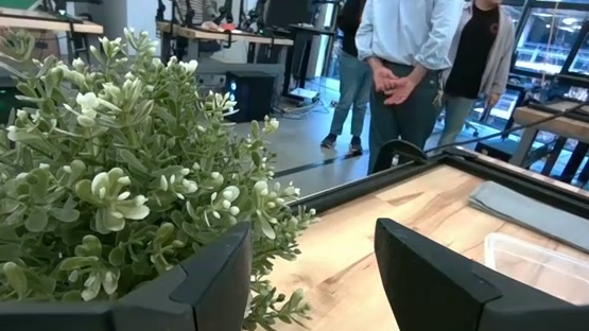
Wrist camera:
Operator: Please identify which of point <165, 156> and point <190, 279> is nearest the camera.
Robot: Point <190, 279>.
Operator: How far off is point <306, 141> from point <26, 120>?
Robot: Roughly 316 centimetres.
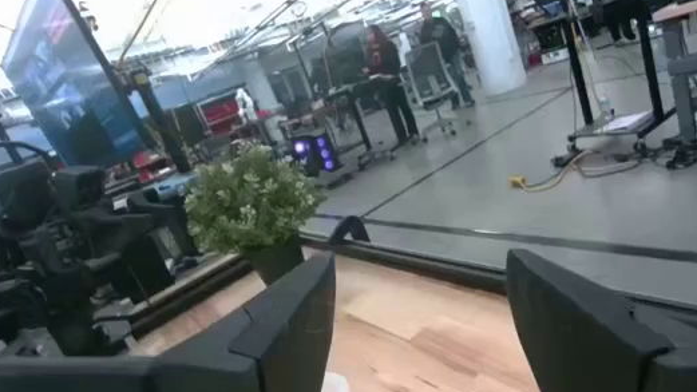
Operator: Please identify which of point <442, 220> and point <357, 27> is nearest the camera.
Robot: Point <442, 220>.
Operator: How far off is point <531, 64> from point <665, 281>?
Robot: Roughly 397 centimetres.
